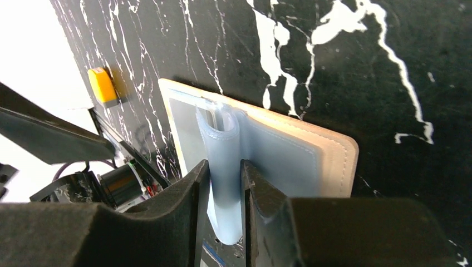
**Question:** If the small yellow block seen at (101, 80) were pushed a little toward the left edge of the frame, would it get farther from the centre?
**Answer:** Yes.

**Question:** Does moving the small yellow block seen at (101, 80) to the image centre require increasing its x-coordinate?
**Answer:** Yes.

